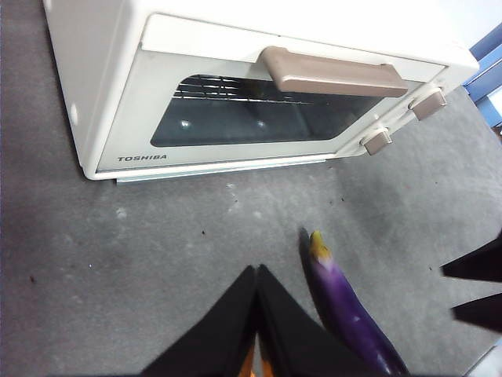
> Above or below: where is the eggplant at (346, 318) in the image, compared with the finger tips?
below
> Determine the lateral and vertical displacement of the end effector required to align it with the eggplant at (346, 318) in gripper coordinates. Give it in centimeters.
right 9.1, then down 18.5
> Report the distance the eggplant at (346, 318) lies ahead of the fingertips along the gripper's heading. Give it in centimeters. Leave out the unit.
19.5
